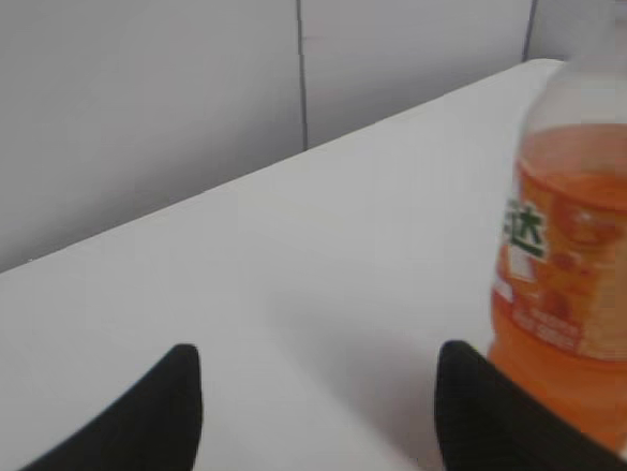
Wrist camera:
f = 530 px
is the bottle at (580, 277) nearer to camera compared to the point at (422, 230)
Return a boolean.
true
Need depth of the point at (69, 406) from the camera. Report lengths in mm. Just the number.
288
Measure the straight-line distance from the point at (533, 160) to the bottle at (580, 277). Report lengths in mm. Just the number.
35
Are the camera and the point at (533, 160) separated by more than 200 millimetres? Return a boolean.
false
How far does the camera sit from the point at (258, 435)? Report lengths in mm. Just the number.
264
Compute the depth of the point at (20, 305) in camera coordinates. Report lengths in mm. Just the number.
365
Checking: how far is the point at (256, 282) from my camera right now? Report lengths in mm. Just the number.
367
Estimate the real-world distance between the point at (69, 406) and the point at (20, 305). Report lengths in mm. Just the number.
113
